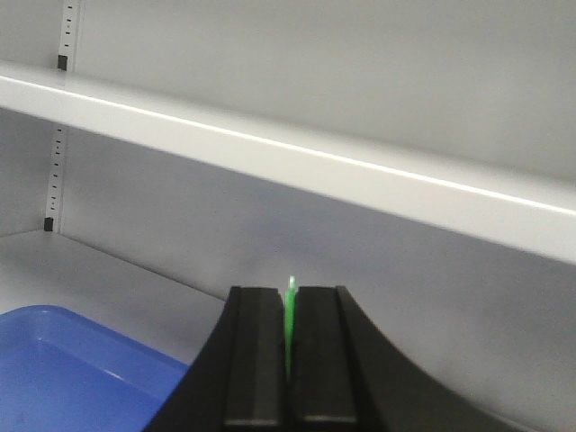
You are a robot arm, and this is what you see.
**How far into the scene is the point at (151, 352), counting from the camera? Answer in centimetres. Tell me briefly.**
From the lens, the point at (151, 352) is about 43.9 cm away.

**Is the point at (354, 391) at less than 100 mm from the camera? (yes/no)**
Yes.

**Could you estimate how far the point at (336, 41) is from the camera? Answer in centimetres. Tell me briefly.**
The distance from the camera to the point at (336, 41) is 54.6 cm.

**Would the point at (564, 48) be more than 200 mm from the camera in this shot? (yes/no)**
Yes.

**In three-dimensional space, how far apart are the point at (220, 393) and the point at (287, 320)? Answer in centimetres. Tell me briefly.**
The point at (287, 320) lies at a distance from the point at (220, 393) of about 2.6 cm.

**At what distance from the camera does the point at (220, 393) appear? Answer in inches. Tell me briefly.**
The point at (220, 393) is at a depth of 2.9 in.

